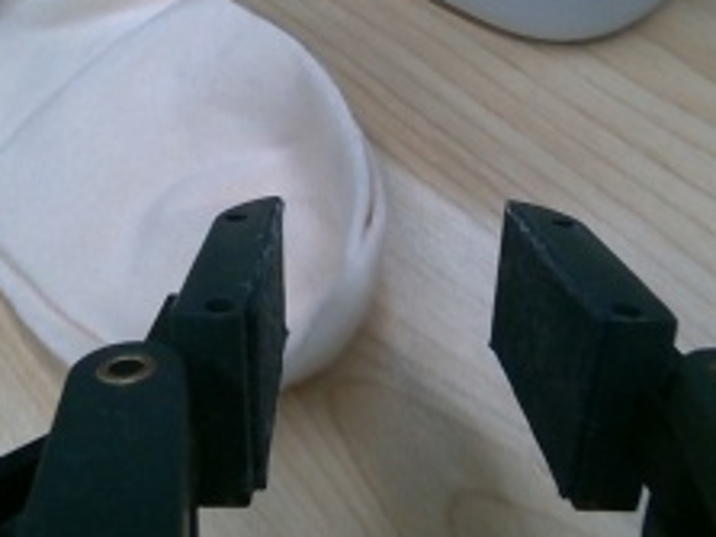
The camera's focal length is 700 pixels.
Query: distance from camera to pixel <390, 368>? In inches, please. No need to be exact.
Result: about 5 inches
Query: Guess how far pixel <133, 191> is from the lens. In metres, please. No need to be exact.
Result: about 0.15 metres
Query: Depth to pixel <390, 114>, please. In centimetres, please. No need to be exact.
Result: about 17 centimetres
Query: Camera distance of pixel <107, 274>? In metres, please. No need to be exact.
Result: about 0.14 metres
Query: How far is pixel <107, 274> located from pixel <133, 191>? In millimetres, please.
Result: about 21 millimetres
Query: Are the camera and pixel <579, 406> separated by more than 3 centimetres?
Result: yes
